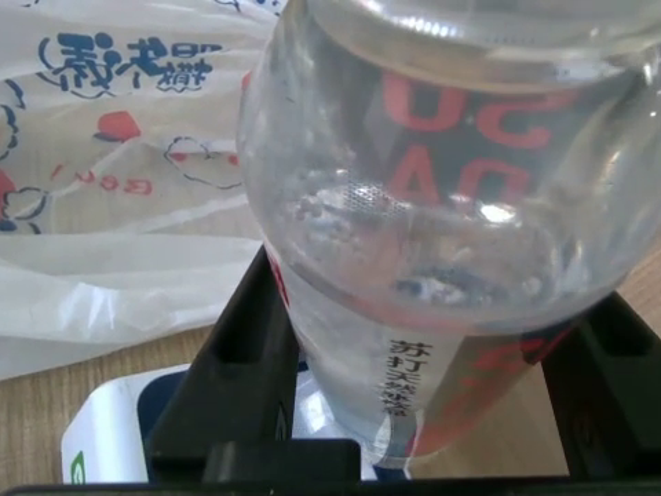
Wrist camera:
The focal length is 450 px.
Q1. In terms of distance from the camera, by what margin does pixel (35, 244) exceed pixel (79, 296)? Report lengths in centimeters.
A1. 4.5

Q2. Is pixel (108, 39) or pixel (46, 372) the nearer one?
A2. pixel (46, 372)

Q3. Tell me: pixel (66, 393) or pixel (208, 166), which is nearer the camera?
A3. pixel (66, 393)

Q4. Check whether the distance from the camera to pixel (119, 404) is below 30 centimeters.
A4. yep

